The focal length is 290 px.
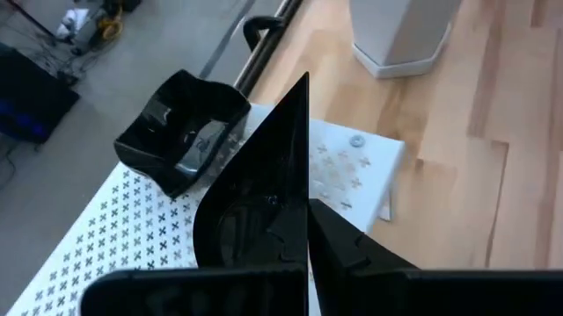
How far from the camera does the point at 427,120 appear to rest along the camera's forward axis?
36.5 cm

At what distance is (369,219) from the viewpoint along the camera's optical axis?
17.7 cm

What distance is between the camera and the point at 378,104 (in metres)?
0.400

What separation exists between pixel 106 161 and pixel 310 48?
1618 mm

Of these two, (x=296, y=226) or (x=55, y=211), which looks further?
(x=55, y=211)

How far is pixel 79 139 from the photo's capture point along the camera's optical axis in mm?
1842

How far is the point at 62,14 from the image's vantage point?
8.244ft

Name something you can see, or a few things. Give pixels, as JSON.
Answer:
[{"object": "black teardrop-shaped mini plate", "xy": [256, 206]}]

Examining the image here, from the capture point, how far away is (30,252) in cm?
150.9

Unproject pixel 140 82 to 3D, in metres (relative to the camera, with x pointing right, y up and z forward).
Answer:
(-0.984, 0.534, 1.937)

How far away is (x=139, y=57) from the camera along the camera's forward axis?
6.886 feet

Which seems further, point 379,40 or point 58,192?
point 58,192

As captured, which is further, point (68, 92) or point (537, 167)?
point (68, 92)

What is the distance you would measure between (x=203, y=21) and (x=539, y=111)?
2179 mm

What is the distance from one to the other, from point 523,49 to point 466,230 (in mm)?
262

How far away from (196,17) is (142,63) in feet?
1.754

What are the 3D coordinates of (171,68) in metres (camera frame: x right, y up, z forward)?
(-0.761, 0.621, 1.911)

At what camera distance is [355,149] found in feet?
0.656
